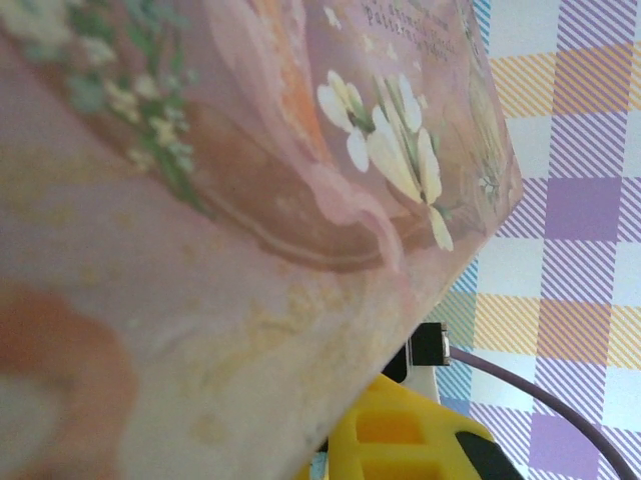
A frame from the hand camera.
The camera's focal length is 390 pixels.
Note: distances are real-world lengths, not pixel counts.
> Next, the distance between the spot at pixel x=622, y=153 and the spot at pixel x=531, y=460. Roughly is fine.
Going straight from the spot at pixel x=622, y=153 to the spot at pixel x=531, y=460 covers 18 inches.
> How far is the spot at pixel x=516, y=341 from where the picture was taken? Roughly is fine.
In this image, the depth of the spot at pixel x=516, y=341 is roughly 23 inches.
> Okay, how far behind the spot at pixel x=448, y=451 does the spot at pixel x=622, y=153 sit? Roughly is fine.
The distance from the camera to the spot at pixel x=622, y=153 exceeds that to the spot at pixel x=448, y=451 by 19 inches.
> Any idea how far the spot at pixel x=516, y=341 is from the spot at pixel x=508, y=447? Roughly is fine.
The segment joining the spot at pixel x=516, y=341 and the spot at pixel x=508, y=447 has a length of 7 inches.
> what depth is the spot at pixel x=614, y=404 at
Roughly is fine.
From the lens, the spot at pixel x=614, y=404 is about 22 inches away.
